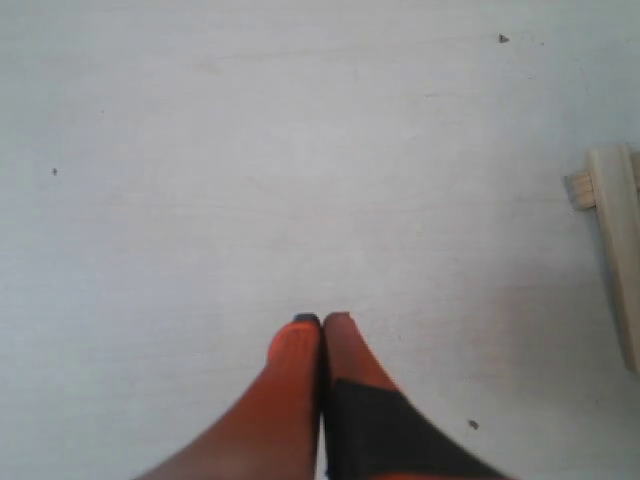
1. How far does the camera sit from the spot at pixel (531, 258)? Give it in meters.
approx. 0.243 meters
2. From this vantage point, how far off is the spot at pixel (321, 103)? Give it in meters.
approx. 0.238 meters
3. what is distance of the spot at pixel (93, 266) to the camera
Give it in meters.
approx. 0.216 meters
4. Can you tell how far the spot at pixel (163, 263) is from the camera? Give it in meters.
approx. 0.220 meters
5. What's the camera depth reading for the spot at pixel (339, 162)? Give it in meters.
approx. 0.236 meters
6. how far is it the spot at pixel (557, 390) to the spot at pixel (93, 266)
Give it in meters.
approx. 0.222 meters
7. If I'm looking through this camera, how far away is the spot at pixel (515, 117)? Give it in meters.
approx. 0.251 meters
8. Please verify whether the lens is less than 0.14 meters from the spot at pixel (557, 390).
nope
